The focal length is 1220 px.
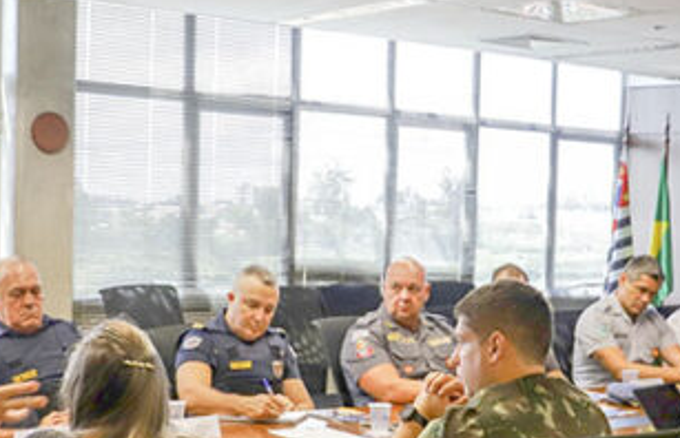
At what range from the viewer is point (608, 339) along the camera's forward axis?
608 cm

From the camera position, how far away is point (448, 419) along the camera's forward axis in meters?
2.81

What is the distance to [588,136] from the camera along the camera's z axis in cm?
1120

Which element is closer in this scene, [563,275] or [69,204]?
[69,204]

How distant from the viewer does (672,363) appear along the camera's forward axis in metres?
6.11

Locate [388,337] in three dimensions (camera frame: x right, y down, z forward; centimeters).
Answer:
(22, 53, 539)

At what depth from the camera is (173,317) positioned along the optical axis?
775 cm

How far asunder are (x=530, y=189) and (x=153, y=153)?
3746mm

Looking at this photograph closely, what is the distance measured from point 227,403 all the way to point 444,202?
5834 mm

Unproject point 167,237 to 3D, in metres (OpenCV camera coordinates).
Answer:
(-1.20, 0.14, 8.66)

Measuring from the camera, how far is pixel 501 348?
2.92 metres

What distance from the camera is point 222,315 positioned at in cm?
528

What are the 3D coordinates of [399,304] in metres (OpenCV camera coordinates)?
(0.27, 0.38, 5.39)

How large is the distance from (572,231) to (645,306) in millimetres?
5137

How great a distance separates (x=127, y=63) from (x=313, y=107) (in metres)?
1.56

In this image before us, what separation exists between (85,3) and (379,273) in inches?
121

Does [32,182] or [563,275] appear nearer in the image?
[32,182]

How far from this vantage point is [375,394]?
512 cm

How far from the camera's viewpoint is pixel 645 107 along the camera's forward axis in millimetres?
11074

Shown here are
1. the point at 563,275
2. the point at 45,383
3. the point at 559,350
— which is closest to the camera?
the point at 45,383

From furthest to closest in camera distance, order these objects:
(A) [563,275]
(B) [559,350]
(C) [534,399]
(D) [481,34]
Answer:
1. (A) [563,275]
2. (D) [481,34]
3. (B) [559,350]
4. (C) [534,399]

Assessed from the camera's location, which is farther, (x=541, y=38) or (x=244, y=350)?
(x=541, y=38)

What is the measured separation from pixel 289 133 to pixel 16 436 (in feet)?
18.3
